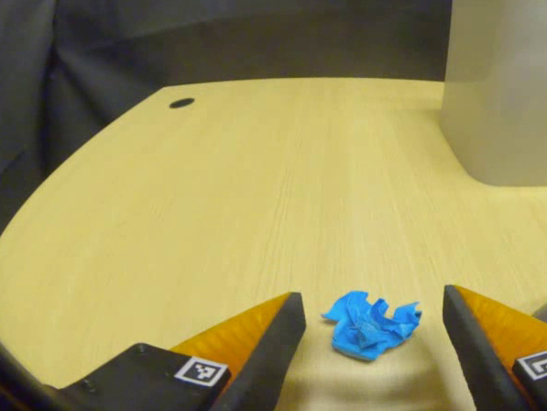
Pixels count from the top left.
In the real scene, the wooden desk located at (x=222, y=198) and the grey bin located at (x=538, y=74) are separated by 0.358 meters, point to point.
Relative to the camera, the grey bin located at (x=538, y=74) sits at a depth of 0.160 meters.
Measured in 3D, the distance from the point at (x=235, y=1) to the crumpled blue paper located at (x=369, y=325) is 0.749 meters.
In this image, the depth of the crumpled blue paper located at (x=369, y=325) is roughly 0.167 meters.
The point at (x=235, y=1) sits deeper in the scene than the point at (x=379, y=378), by 0.392 meters.
From where the picture was taken, the wooden desk located at (x=222, y=198) is about 0.321 meters away.
